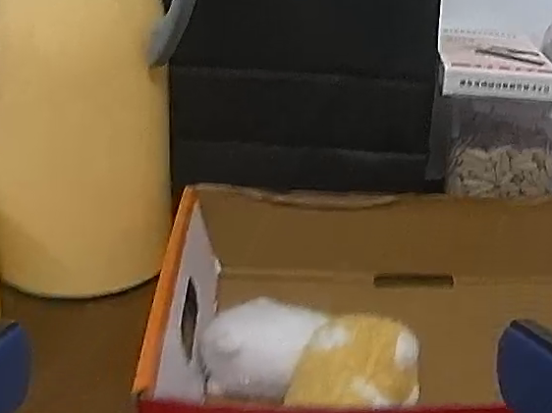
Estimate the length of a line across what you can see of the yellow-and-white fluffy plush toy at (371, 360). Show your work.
Actual size ≈ 6.0 cm
Edge pixels: (297, 359), (416, 362)
Size in the image = √((416 - 297)² + (362 - 359)²) = 119 px
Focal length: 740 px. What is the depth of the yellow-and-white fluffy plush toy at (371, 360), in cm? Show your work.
Distance from the camera = focal length · actual size / size in the image = 740 · 6.0 / 119 = 37.3 cm
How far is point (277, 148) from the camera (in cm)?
61.2
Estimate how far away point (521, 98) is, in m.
0.54
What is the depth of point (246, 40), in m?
0.59
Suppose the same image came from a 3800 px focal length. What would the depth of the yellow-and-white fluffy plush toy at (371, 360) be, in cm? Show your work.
Distance from the camera = focal length · actual size / size in the image = 3800 · 6.0 / 119 = 191.6 cm
